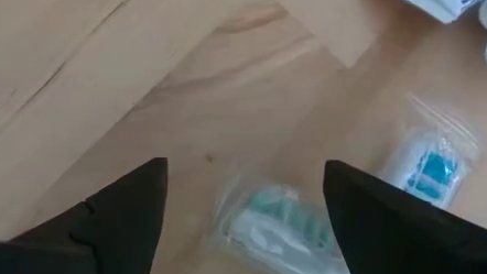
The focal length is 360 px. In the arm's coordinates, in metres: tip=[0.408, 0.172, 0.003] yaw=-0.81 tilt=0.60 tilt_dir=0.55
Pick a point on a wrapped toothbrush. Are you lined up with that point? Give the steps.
Wrapped toothbrush: at (280, 225)
Where the gripper would land if lowered vertically: (246, 173)
Error right in the picture ~ 0.010 m
Error up in the picture ~ -0.016 m
Picture right, in the arm's axes = (cos(yaw), sin(yaw)) = (cos(-0.81), sin(-0.81)) = (0.689, -0.724)
Picture up, in the arm's axes = (-sin(yaw), cos(yaw)) = (0.724, 0.689)
Move = error right * picture right + error up * picture up = 0.010 * (0.689, -0.724) + (-0.016) * (0.724, 0.689) = (-0.005, -0.018) m
Goal = tip + move = (0.408, 0.172) + (-0.005, -0.018) = (0.403, 0.154) m
Length of the move = sqrt((-0.005)**2 + (-0.018)**2) = 0.019 m
Lined up (within 0.02 m)? 0.019 < 0.02, so yes
